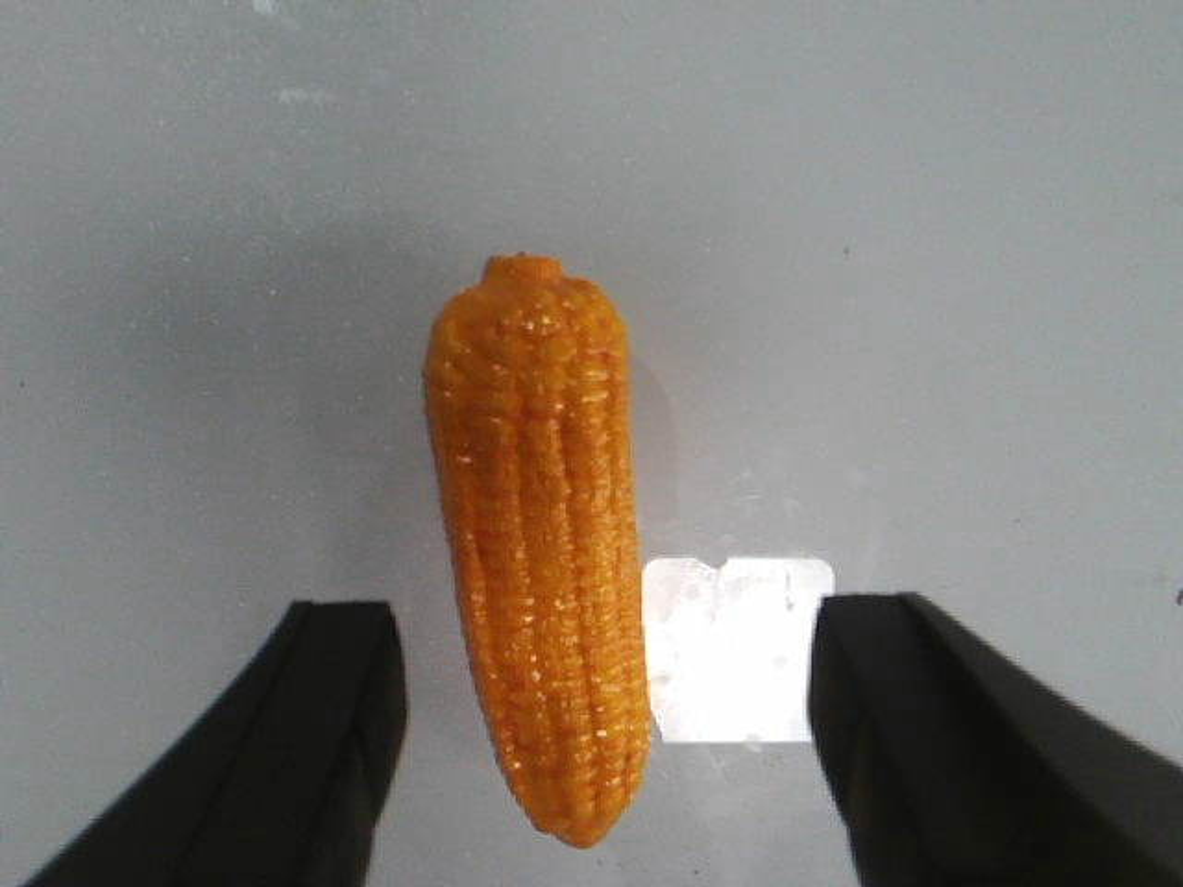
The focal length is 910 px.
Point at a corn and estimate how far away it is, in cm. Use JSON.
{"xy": [527, 355], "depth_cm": 18.5}
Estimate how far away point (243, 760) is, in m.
0.086
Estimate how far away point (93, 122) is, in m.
0.222
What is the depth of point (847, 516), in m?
0.235
